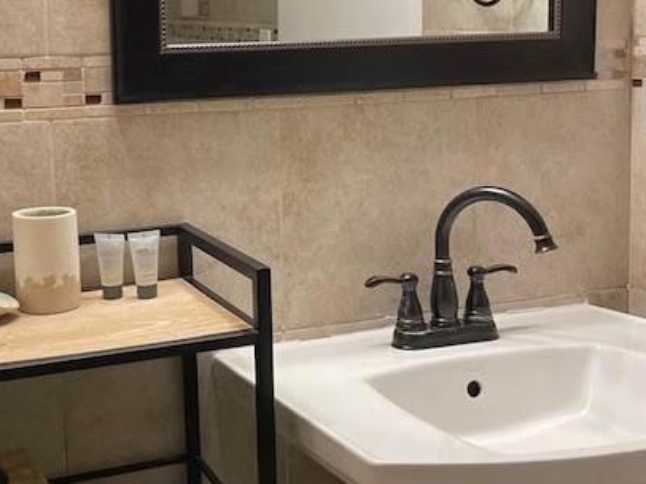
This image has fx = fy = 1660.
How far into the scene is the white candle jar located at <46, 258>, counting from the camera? 1.66 metres
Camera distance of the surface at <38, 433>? 1.79 metres
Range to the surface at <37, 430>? 1.79 metres
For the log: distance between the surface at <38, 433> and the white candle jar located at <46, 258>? 0.24 metres
